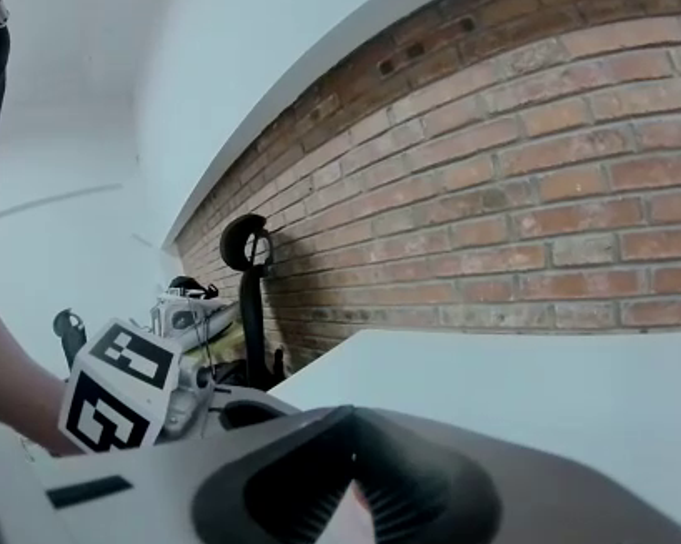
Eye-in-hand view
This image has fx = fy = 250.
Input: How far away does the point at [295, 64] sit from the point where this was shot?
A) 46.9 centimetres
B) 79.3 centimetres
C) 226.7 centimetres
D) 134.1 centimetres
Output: A
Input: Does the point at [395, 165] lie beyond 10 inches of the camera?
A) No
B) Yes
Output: B
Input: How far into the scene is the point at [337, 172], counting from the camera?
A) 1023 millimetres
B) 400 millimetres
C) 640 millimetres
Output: C
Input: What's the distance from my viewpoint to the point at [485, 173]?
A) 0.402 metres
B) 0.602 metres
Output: A
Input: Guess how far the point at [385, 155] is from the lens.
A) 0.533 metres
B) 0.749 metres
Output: A
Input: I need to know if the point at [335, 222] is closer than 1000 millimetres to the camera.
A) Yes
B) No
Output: A
